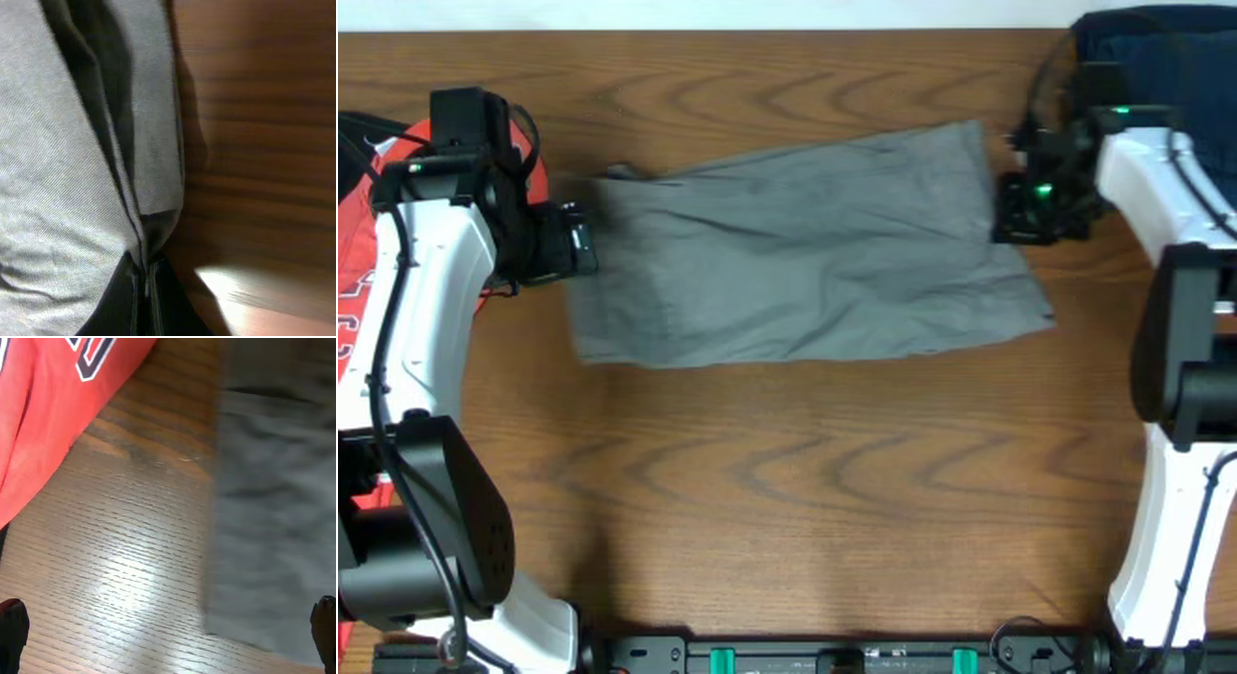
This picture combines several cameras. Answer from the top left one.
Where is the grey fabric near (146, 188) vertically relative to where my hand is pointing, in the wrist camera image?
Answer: up 1.1 in
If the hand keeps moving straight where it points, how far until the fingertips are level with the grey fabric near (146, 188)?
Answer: around 0.3 in
